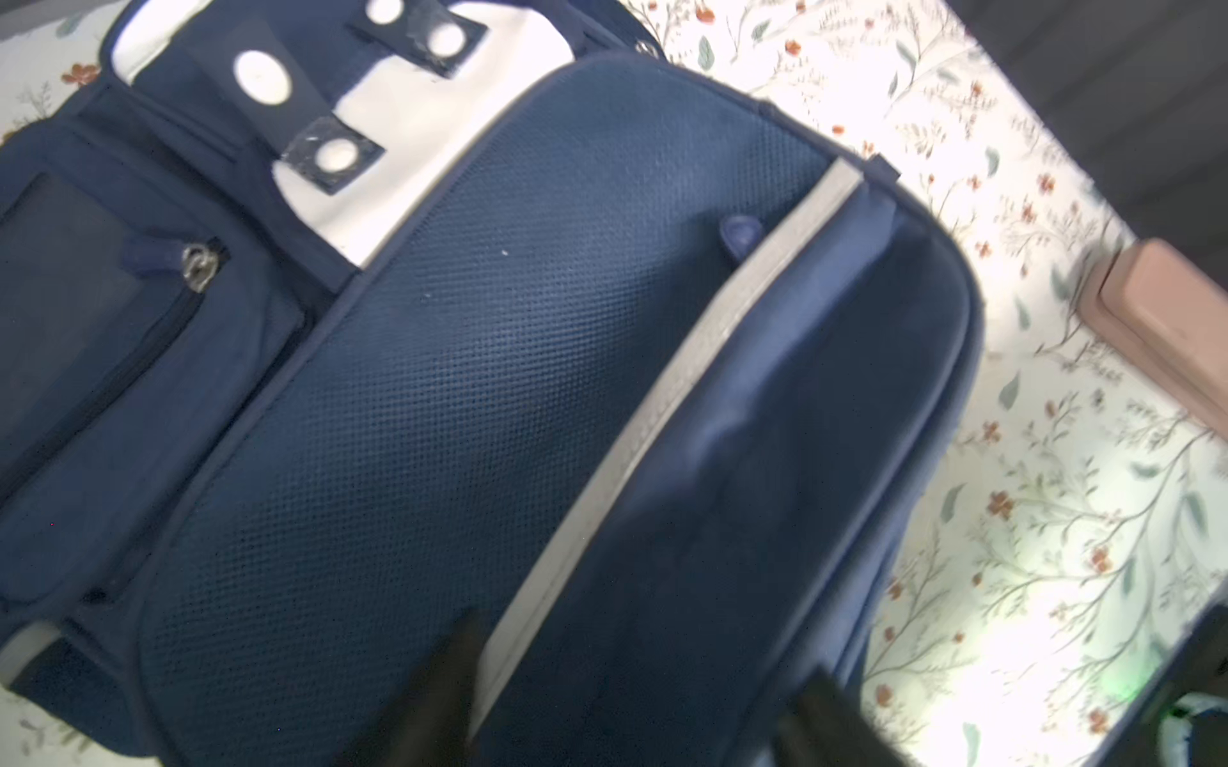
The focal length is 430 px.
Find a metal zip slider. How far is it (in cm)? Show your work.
Location: (202, 259)
Endpoints: (201, 244), (201, 293)
Size in pixels = 293 - 244 = 49 px
Real size ≈ 1.6 cm
Distance = focal length × real size / size in pixels = 430 × 1.6 / 49 = 14.0 cm
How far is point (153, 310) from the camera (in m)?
0.141
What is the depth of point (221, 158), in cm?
15.8
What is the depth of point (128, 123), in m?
0.164
